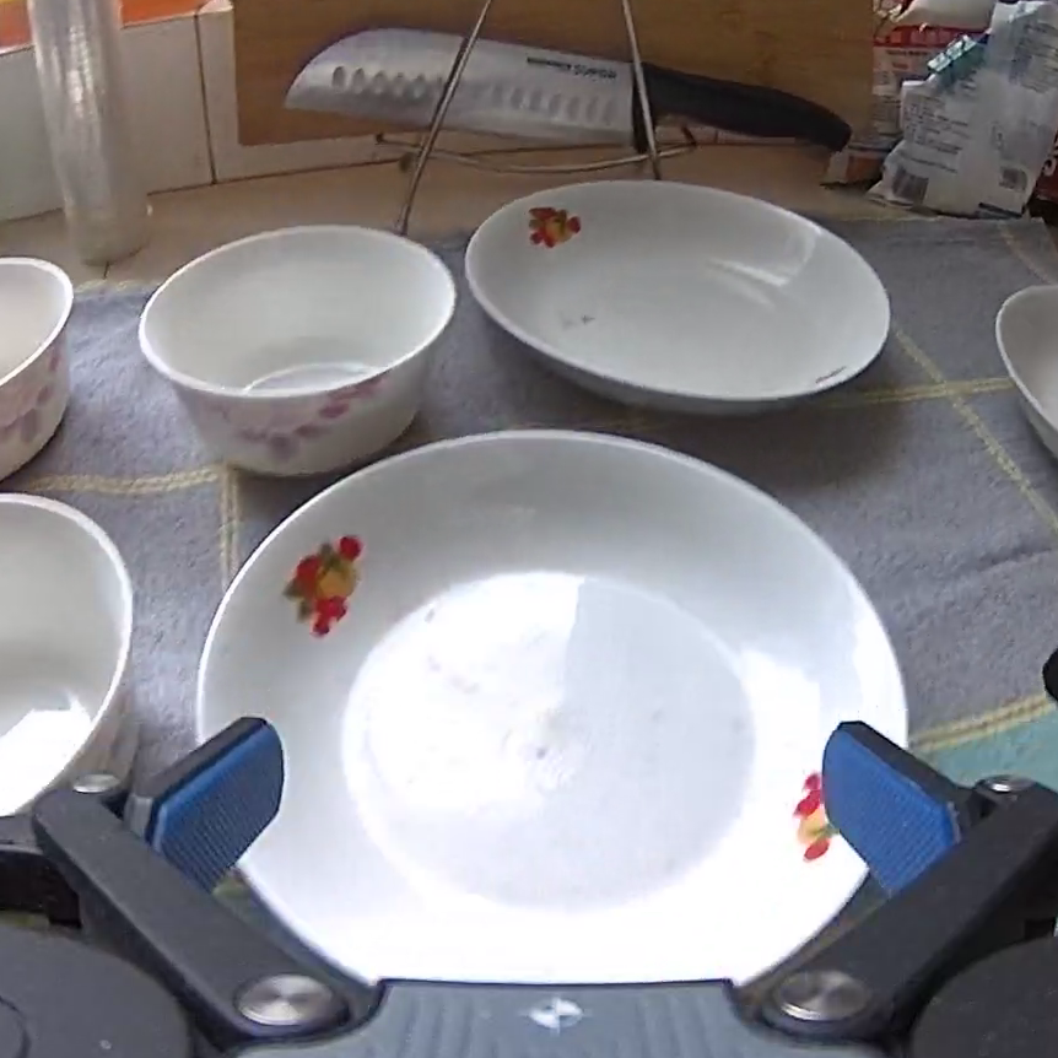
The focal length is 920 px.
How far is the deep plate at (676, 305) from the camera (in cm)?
38.0
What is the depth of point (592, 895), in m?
0.208
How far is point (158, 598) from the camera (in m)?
0.270
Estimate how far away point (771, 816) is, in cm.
22.1
